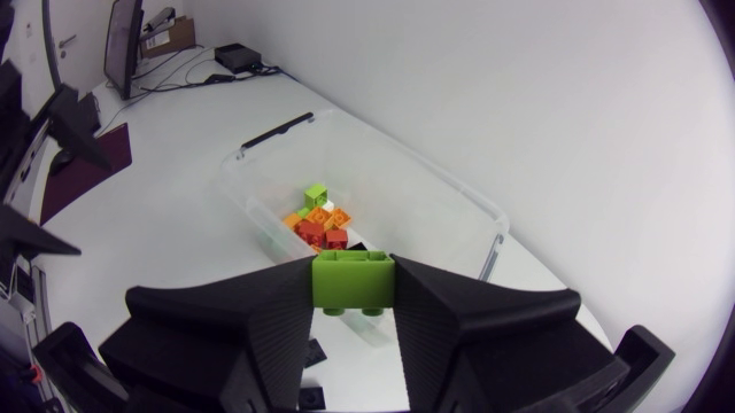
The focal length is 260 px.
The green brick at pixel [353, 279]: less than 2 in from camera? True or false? false
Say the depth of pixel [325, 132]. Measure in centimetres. 36.0 cm or so.
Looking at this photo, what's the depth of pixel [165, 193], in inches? Approximately 16.3 in.
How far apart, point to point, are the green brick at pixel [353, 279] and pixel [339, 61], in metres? Close to 0.671 m.
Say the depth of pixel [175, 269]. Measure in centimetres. The depth is 32.4 cm.
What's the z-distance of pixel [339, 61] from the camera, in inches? Maybe 25.2 in.
